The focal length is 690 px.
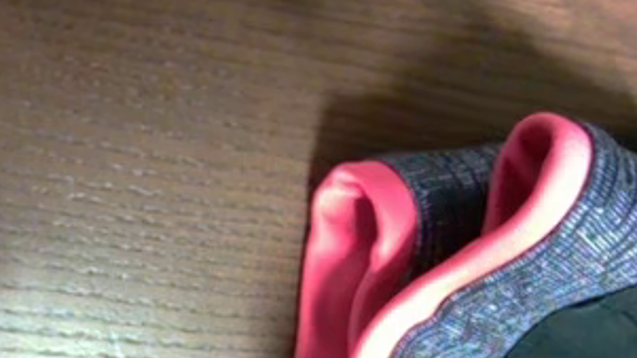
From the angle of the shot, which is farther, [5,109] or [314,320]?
[314,320]

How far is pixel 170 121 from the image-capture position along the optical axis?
0.15 meters

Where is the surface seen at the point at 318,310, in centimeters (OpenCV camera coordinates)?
(-0.1, 3.1, 16.4)

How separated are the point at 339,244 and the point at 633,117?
0.303 ft

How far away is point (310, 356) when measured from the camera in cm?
16.4

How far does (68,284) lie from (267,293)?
1.88 inches

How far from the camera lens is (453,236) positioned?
149mm

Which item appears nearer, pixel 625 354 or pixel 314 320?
pixel 314 320

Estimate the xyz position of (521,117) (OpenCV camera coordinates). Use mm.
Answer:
(51, -15, 186)

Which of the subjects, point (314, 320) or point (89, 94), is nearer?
point (89, 94)

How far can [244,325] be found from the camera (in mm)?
166

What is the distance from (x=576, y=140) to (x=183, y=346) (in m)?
0.10

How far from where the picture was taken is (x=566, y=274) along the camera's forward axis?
140 mm

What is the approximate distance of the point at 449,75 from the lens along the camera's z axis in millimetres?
176

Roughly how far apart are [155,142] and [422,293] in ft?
0.21

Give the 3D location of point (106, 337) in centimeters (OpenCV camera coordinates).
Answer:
(-4.9, 3.7, 15.4)

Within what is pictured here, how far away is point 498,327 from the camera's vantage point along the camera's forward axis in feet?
0.46

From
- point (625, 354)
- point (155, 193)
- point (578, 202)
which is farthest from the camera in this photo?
point (625, 354)

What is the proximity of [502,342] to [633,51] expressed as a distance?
95 mm

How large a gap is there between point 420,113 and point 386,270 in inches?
1.84

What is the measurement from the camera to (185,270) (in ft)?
0.52

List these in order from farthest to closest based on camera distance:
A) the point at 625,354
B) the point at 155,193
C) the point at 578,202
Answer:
the point at 625,354 > the point at 155,193 > the point at 578,202

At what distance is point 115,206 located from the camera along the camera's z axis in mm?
150
